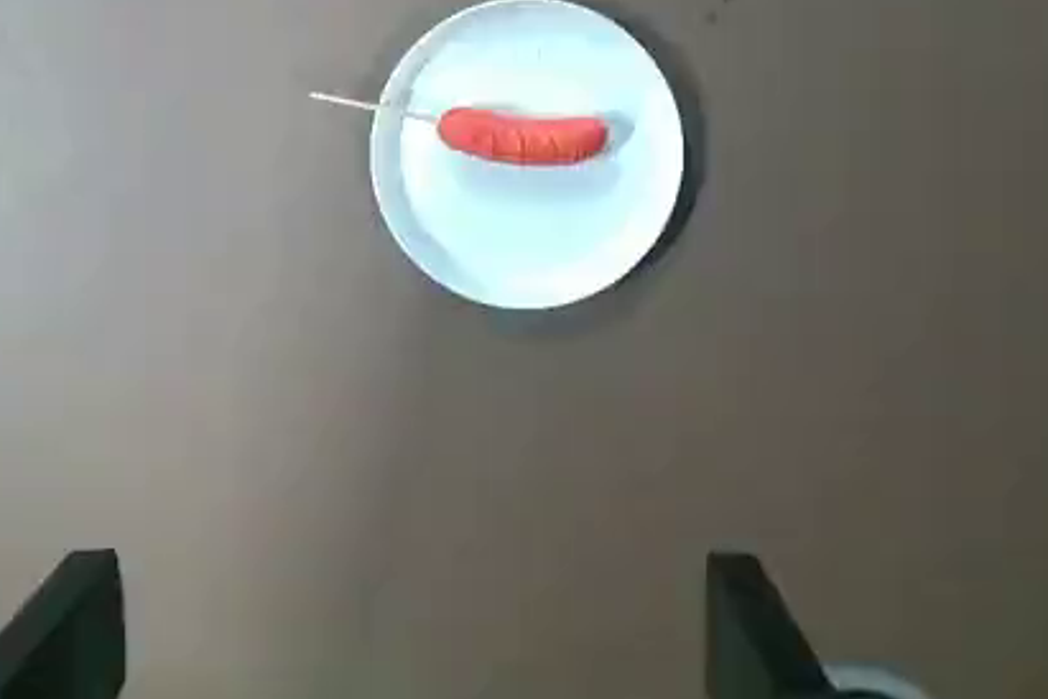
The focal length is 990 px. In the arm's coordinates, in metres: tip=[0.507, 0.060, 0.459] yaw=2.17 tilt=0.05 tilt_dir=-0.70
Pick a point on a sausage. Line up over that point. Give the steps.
Sausage: pixel (480, 133)
Where the gripper would land: (496, 210)
Offset right in the picture ≈ -0.007 m
Offset up in the picture ≈ 0.048 m
Picture right, in the arm's axes = (cos(yaw), sin(yaw)) = (cos(2.17), sin(2.17)) = (-0.564, 0.826)
Picture up, in the arm's axes = (-sin(yaw), cos(yaw)) = (-0.826, -0.564)
Move = offset right * picture right + offset up * picture up = -0.007 * (-0.564, 0.826) + 0.048 * (-0.826, -0.564) = (-0.036, -0.033) m
Target = tip + move = (0.507, 0.060) + (-0.036, -0.033) = (0.471, 0.027) m
Length of the move = sqrt((-0.036)^2 + (-0.033)^2) = 0.049 m
Lined up already (within 0.02 m)? 0.049 >= 0.02, so no
